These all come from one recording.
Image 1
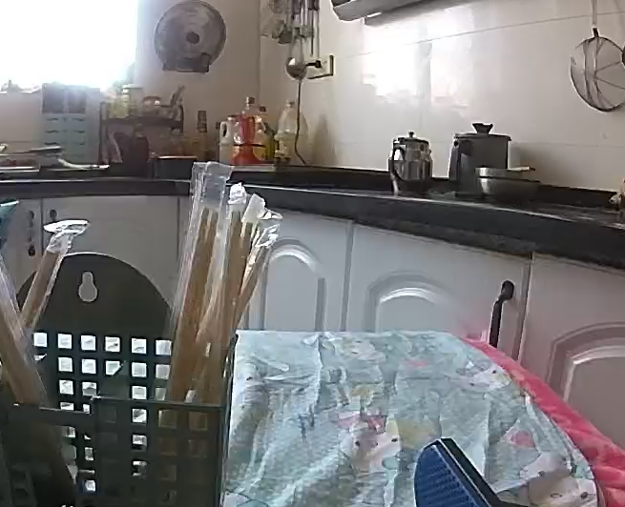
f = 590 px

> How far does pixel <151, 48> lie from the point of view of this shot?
213.5 centimeters
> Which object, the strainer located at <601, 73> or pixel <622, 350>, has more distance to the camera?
the strainer located at <601, 73>
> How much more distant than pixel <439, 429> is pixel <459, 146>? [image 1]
84.0 centimeters
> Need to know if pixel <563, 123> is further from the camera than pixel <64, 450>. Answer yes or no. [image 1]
yes
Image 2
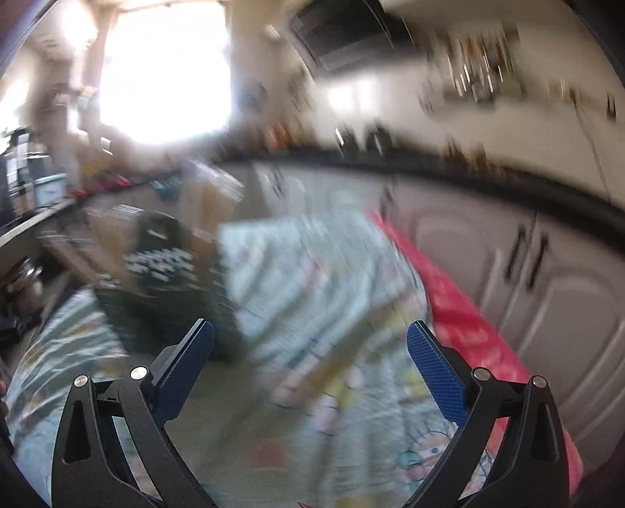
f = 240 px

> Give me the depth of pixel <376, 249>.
47.6 centimeters
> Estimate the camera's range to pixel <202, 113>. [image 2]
165.1 centimeters
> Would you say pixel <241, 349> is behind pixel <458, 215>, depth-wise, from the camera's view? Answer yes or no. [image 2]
no
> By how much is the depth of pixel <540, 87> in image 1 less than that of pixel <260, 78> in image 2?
45.9 centimeters
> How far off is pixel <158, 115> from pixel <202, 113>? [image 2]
40.6 centimeters
